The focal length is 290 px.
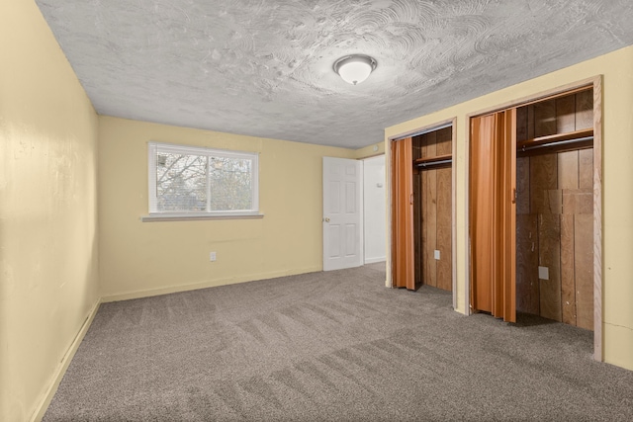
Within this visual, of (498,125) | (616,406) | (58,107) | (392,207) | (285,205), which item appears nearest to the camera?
(616,406)

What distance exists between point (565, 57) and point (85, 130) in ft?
13.9

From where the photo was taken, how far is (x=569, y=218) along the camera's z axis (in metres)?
2.82

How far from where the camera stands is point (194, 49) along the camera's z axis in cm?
206

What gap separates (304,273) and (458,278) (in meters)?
2.59

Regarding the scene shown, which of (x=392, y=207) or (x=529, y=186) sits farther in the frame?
(x=392, y=207)

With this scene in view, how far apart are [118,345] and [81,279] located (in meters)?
0.75

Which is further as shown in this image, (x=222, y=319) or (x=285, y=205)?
(x=285, y=205)

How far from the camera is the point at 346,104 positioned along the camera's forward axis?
319cm

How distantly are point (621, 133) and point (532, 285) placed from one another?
5.56 ft

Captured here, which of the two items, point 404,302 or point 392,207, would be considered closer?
point 404,302

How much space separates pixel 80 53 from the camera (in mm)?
2115

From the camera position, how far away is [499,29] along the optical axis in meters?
1.83

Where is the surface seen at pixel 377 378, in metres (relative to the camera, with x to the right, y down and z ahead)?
(0.40, 1.10, 1.91)

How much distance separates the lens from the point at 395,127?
398 centimetres

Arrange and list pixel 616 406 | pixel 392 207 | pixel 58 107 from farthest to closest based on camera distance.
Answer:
pixel 392 207 > pixel 58 107 > pixel 616 406

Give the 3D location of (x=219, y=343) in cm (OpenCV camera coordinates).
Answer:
(-83, 112, 244)

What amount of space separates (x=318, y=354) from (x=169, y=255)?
269 cm

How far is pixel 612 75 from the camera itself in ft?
6.89

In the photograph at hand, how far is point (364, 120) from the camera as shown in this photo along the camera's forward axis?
12.4ft

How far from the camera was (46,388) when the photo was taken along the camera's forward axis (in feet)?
5.61

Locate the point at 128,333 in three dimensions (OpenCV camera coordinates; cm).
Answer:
(-173, 113, 264)

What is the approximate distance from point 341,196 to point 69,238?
13.2 ft
